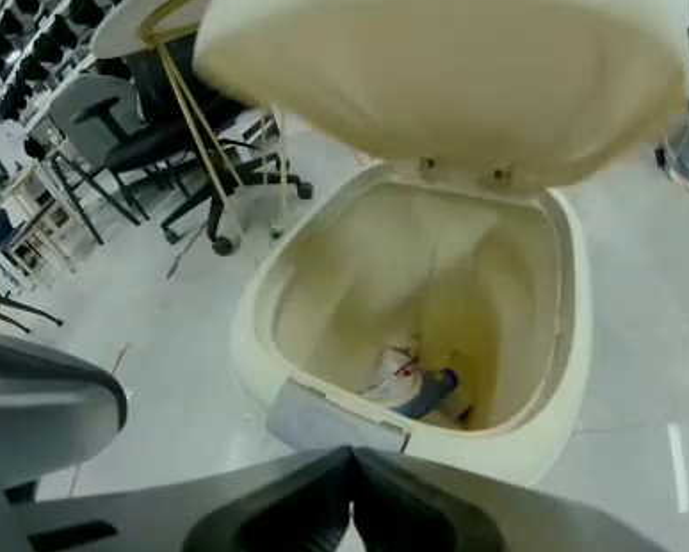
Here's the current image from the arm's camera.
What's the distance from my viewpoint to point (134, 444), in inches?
about 20.6 inches
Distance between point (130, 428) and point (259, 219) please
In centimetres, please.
about 82.7 centimetres
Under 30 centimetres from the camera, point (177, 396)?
no
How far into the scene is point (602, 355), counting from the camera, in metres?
about 0.440 metres
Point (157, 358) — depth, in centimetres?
about 69.4 centimetres
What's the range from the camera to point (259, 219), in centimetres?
about 103.9 centimetres
